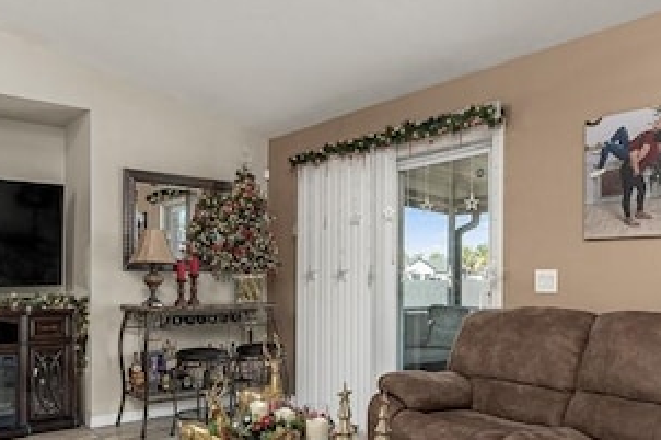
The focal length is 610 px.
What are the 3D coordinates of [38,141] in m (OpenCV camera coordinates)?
(-2.48, -0.64, 5.14)

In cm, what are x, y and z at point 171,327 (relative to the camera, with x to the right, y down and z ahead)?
(-138, 94, 509)

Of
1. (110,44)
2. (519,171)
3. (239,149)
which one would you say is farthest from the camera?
(239,149)

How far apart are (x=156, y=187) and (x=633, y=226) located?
11.5ft

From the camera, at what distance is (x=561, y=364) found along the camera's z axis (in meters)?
3.10

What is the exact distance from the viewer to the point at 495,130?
395 cm

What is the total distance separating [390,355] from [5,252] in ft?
10.1

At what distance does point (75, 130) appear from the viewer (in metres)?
5.06

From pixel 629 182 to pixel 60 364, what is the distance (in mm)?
4071

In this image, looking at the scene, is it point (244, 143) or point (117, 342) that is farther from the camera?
point (244, 143)

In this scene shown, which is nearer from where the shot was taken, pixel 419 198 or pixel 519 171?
pixel 519 171

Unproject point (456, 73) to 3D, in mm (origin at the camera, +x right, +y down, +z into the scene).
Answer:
(789, -906, 4190)

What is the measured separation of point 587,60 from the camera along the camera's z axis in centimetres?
359

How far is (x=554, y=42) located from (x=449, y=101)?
2.48 ft

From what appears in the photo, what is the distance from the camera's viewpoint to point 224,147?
5.57 metres

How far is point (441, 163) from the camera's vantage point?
4380 millimetres

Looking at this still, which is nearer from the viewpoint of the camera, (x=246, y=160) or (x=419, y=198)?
(x=419, y=198)

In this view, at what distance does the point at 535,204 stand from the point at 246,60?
2206 mm

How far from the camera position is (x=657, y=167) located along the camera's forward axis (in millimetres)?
3259

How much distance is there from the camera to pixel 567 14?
344 centimetres

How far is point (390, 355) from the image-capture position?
456 centimetres

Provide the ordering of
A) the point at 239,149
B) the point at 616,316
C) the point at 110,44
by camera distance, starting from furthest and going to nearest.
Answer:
the point at 239,149
the point at 110,44
the point at 616,316

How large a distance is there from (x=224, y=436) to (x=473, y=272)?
220 centimetres
